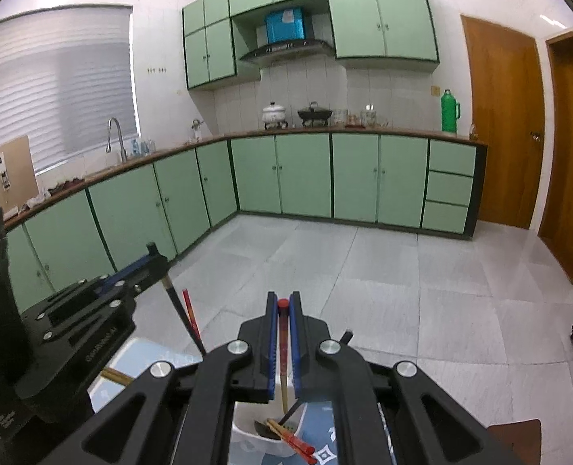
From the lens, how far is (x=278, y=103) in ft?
7.513

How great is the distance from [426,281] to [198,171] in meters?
1.785

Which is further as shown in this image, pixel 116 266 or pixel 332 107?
pixel 332 107

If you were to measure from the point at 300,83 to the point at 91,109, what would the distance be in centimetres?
190.2

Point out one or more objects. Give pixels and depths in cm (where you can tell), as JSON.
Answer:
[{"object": "table", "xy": [148, 358]}, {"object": "grey tiled floor", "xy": [362, 266], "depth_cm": 148.7}, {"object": "dark utensil", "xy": [265, 429], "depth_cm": 18.6}]

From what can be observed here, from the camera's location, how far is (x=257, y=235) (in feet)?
6.507

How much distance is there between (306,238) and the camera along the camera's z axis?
186.6cm

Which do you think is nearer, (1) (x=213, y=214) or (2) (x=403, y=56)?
(2) (x=403, y=56)

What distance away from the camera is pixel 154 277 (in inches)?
6.28

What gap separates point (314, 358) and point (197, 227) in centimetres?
194.0

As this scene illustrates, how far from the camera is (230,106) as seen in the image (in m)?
2.503

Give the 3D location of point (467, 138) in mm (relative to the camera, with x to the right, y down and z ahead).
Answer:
(1296, -679, 1320)

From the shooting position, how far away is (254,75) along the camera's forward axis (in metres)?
2.116

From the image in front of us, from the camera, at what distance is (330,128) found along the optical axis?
1.753 m

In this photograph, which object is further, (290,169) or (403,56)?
(290,169)

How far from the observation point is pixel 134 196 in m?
1.312

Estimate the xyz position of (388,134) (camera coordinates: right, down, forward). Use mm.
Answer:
(721, -697, 1546)

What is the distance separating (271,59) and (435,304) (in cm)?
232.1
